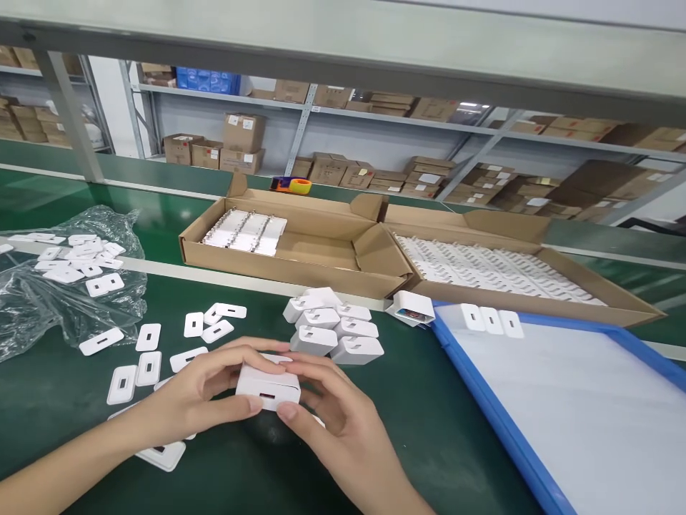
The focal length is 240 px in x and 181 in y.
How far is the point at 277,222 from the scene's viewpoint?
570mm

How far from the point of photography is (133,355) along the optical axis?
9.11 inches

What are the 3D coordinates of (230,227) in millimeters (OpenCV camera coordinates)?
(-242, -91, 484)

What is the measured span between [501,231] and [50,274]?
1116mm

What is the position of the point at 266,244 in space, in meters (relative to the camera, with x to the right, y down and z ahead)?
(-0.149, -0.035, 0.466)

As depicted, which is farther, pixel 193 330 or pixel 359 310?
pixel 359 310

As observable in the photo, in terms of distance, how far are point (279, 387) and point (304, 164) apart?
3.138 meters

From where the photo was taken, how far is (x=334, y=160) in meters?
2.999

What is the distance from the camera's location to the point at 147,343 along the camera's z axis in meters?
0.248

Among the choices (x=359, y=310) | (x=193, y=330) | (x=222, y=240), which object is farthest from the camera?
(x=222, y=240)

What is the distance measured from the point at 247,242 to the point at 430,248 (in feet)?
1.439

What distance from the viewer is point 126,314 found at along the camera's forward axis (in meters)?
0.268

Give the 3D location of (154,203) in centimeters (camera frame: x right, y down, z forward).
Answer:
(-384.4, -153.3, 400.7)

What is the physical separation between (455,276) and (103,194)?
3.590 ft

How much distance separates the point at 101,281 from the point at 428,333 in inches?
22.05

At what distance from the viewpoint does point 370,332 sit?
36.2 centimetres

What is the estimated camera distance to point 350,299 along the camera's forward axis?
18.74 inches

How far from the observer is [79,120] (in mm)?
429

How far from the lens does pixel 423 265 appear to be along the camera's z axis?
602 mm

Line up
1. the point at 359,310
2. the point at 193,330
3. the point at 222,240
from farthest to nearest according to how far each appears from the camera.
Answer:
the point at 222,240 > the point at 359,310 > the point at 193,330

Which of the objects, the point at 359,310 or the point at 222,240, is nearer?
the point at 359,310

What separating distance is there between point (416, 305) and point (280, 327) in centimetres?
22.2
